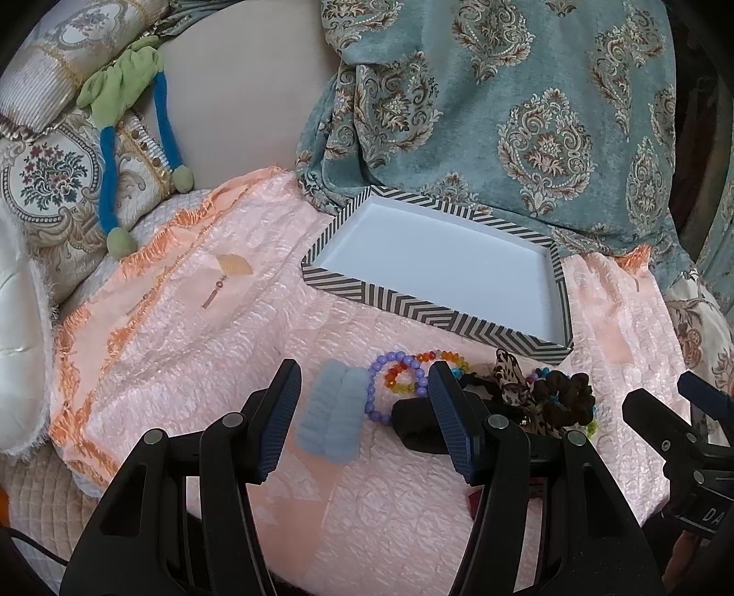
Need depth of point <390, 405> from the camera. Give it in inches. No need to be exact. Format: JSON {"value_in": 9}
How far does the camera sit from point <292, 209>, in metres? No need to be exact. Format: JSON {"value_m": 0.46}
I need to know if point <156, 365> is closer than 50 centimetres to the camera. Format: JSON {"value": true}
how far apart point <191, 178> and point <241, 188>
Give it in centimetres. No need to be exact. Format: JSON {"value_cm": 25}
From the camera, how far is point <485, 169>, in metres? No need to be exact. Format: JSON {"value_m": 0.44}
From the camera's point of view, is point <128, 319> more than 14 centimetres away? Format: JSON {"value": true}
